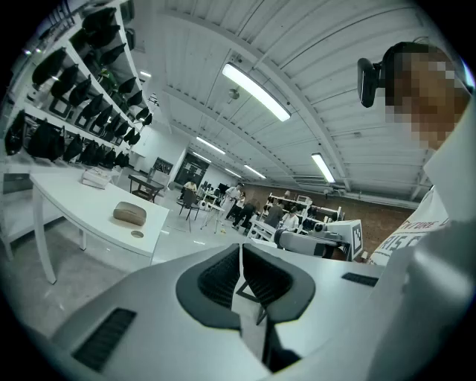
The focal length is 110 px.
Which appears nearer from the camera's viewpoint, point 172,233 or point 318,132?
point 318,132

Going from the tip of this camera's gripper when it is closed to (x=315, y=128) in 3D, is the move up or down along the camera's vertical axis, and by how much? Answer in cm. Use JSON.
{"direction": "up", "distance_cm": 108.6}

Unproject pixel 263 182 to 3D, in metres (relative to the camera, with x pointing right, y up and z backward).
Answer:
(1.110, 0.287, -4.934)

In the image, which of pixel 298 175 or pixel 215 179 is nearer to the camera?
pixel 298 175

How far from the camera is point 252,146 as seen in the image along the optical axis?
3197 millimetres

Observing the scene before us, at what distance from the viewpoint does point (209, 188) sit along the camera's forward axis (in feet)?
14.179

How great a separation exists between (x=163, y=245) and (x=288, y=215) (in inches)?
111.61

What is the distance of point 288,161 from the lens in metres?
3.506

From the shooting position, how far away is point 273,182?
15.720ft

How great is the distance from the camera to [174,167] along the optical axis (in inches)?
160.92

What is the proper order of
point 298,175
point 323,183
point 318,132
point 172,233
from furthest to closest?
point 298,175
point 323,183
point 172,233
point 318,132

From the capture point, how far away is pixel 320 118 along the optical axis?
4.894 feet

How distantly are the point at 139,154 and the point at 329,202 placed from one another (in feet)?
23.785

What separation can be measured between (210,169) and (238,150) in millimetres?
1372

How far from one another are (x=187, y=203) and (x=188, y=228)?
736 mm

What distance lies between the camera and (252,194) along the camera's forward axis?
492.5 cm

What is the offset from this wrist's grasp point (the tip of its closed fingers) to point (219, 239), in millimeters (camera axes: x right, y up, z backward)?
(-496, -1188, -2506)

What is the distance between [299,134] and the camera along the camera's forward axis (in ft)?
7.081

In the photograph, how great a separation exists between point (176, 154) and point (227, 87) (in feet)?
10.691

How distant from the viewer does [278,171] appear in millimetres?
4460

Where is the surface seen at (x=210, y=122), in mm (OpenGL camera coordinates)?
(-896, 2089, -3156)

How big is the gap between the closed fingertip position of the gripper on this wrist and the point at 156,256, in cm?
175.5

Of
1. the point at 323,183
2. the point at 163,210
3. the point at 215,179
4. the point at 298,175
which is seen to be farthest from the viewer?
the point at 215,179

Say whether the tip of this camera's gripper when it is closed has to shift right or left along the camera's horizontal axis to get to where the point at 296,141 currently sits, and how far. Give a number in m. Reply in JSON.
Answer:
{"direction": "right", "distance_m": 1.384}

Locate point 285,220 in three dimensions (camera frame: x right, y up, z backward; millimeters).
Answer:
(1219, -830, -2767)

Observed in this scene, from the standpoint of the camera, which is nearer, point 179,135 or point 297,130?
point 297,130

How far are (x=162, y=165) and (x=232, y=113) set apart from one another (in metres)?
3.345
